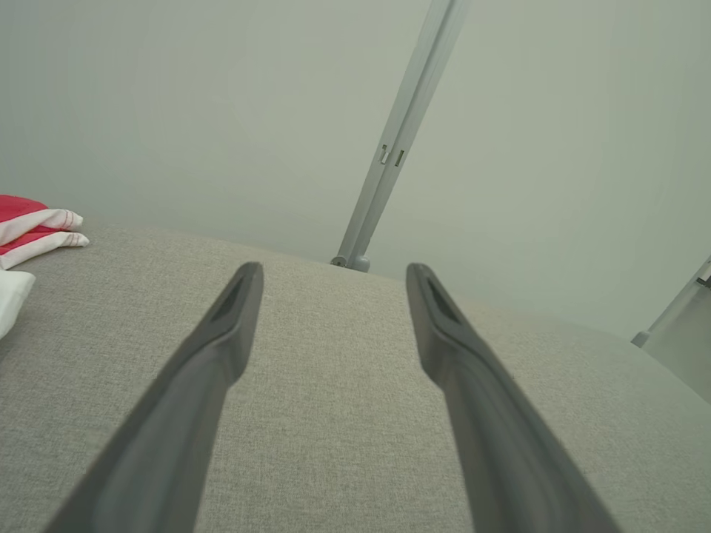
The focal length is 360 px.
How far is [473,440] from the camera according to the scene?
0.068 m

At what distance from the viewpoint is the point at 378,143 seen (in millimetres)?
729

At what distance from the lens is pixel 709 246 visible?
1048 millimetres

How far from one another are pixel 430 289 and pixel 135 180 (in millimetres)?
749

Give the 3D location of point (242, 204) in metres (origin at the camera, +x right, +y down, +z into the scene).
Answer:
(-0.234, -0.130, 0.738)

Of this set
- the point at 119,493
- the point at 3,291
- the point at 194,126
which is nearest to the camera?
the point at 119,493

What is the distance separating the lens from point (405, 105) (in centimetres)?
70.6

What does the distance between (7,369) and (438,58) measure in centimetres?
75.9

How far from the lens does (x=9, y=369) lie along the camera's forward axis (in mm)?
210

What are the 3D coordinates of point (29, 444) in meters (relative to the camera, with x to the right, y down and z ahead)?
(-0.181, 0.100, 0.183)

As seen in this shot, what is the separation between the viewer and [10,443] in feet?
0.588

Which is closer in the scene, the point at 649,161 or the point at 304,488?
the point at 304,488

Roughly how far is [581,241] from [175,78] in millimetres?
998

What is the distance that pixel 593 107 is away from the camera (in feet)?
2.579

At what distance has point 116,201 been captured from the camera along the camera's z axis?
0.682m

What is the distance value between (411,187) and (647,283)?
790 millimetres

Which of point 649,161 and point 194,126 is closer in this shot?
point 194,126

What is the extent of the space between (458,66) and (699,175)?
2.307ft

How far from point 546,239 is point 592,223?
11.9 centimetres

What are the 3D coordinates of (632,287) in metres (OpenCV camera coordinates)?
(0.781, 0.059, 1.078)

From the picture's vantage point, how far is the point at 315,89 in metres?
0.655

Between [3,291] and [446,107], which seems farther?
[446,107]

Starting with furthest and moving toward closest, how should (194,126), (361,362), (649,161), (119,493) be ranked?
(649,161), (194,126), (361,362), (119,493)
